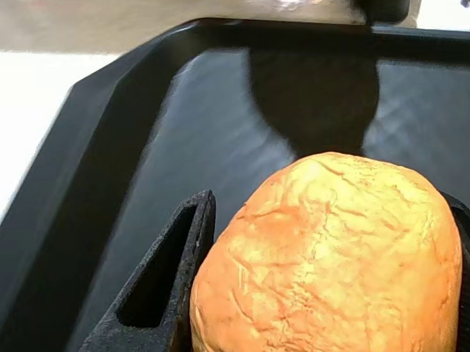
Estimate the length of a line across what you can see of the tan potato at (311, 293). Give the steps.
Real span ~ 5.8 cm
Endpoints: (192, 292), (458, 296)
Span in pixels = sqrt((458 - 192)**2 + (296 - 292)**2) = 266 px
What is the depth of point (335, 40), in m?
0.222
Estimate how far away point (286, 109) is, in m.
0.218
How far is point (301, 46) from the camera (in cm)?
23.0
